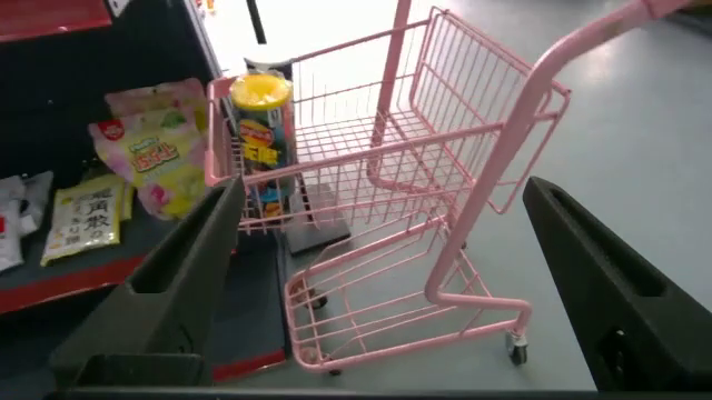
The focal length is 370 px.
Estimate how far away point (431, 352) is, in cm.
100.3
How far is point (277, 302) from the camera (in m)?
0.980
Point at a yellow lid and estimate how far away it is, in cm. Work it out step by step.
Location: (260, 90)
Endpoints: (230, 92), (290, 92)
Size in pixels = 290 - 230 = 60 px
True size ≈ 6.8 cm
Distance from the camera = focal length · true size / size in pixels = 370 · 6.8 / 60 = 41.9 cm
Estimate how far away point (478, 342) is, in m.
1.016
